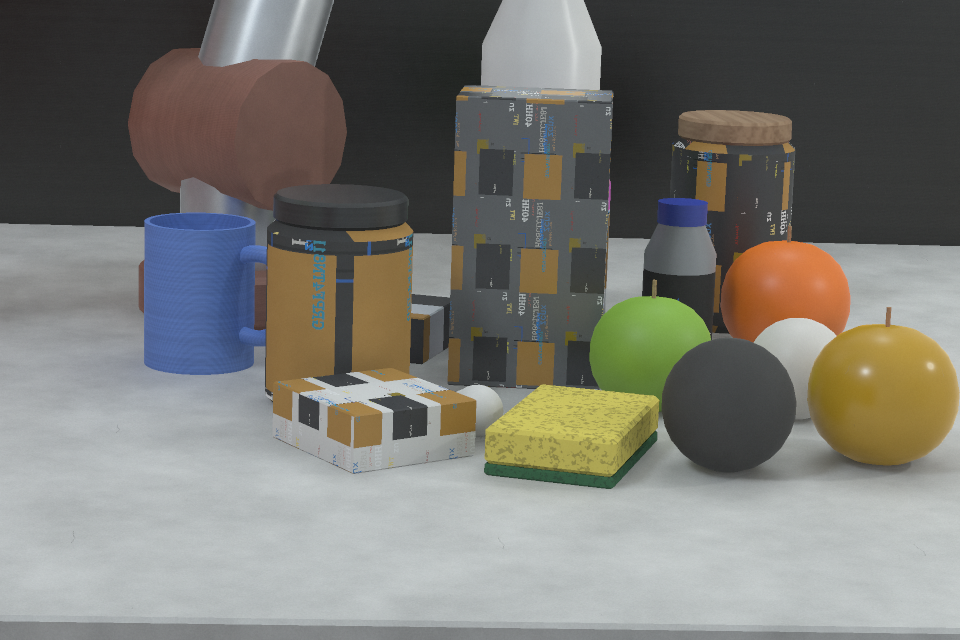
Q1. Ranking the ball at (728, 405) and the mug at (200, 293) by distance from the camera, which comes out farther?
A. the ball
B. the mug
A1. B

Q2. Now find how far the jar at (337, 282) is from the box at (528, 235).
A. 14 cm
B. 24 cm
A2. A

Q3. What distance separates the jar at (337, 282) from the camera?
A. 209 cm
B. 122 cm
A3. B

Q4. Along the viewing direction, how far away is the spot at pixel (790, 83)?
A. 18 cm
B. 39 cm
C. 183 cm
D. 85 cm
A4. C

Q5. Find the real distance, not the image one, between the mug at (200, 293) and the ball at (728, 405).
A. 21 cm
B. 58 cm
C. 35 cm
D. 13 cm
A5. C

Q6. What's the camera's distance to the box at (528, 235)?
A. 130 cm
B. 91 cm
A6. A

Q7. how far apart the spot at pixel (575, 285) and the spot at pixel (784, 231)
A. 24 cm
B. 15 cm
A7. A

